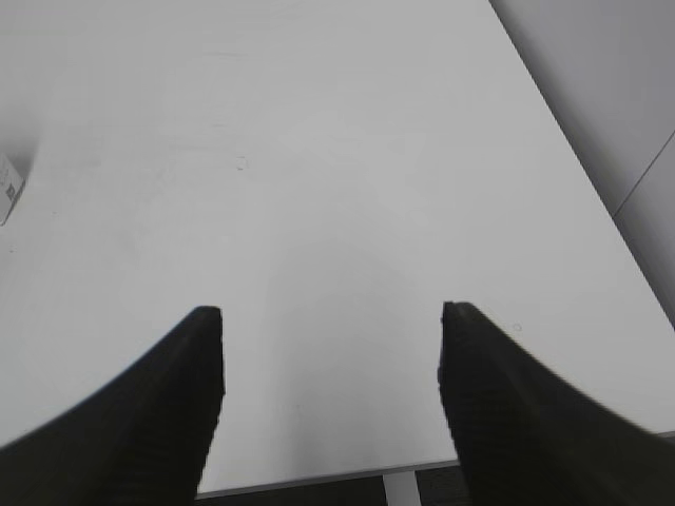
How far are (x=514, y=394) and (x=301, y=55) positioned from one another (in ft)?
1.760

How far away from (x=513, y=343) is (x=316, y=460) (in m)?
0.261

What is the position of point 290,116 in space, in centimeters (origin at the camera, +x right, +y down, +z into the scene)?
(-4.8, -11.5, 50.7)

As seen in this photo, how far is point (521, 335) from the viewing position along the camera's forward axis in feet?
1.256

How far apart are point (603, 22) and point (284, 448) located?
1.583 feet

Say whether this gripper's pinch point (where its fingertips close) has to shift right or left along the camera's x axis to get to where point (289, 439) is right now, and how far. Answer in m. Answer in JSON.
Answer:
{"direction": "left", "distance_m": 0.031}

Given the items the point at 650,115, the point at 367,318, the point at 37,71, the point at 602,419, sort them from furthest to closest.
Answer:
the point at 37,71
the point at 650,115
the point at 367,318
the point at 602,419

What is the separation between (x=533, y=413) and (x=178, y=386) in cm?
5.7

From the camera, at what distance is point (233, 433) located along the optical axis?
0.331 metres

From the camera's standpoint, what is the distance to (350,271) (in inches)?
16.03

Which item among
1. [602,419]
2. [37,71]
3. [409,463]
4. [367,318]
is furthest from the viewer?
[37,71]

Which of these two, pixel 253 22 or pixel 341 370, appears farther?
pixel 253 22

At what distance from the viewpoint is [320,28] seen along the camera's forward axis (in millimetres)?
595

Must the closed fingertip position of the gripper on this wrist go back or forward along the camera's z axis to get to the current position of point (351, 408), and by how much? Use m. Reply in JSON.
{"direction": "forward", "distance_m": 0.224}

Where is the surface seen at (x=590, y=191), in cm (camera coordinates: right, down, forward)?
(22.7, -3.9, 47.2)

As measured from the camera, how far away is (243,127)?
0.494 meters

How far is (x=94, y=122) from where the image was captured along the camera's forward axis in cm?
48.5

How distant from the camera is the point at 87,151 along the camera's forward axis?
18.28 inches

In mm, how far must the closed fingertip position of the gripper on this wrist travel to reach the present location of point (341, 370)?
248

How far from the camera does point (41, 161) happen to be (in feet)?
1.489

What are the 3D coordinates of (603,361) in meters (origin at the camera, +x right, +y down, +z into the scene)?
(0.190, 0.091, 0.375)

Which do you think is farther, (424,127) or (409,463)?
(424,127)

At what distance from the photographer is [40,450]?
67 mm

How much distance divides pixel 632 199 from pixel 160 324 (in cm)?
43.0

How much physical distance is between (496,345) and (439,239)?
1.113 ft

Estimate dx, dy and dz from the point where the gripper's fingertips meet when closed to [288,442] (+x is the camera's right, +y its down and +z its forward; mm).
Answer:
(-31, 107, 209)

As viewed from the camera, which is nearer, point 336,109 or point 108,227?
point 108,227
